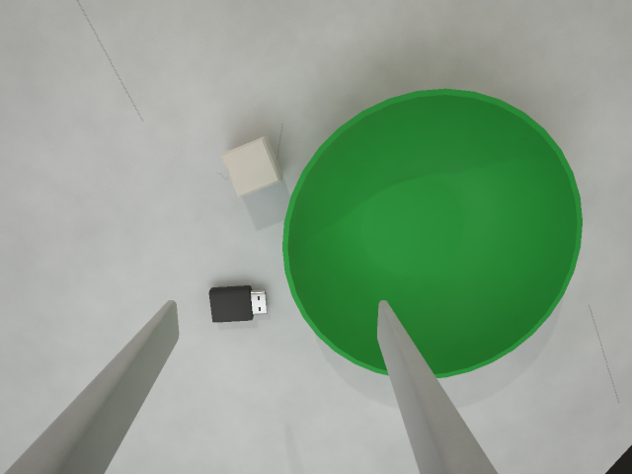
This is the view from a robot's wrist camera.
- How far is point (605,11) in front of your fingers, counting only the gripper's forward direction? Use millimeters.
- Estimated 127 mm.
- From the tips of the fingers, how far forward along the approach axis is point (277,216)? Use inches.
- Looks like 4.9 in.
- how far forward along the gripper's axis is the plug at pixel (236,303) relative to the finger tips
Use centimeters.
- 11.2 cm from the fingertips.
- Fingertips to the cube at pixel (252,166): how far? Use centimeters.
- I estimate 10.9 cm.
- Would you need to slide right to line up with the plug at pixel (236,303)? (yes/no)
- no
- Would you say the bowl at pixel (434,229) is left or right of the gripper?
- The bowl at pixel (434,229)? right.
